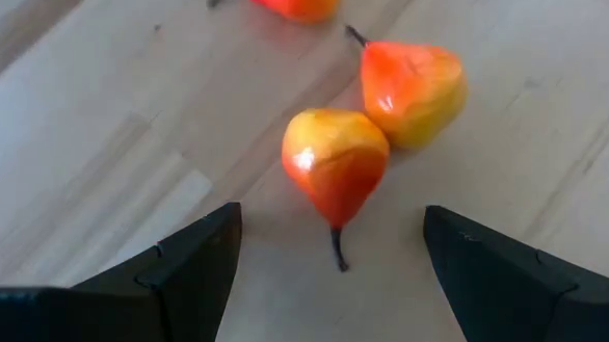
the small orange-red pear-shaped fruit at pixel (x=336, y=147) depth estimate: 3.4 inches.
EE vertical move in image to aim at the small orange-red pear-shaped fruit at pixel (x=336, y=147): Up.
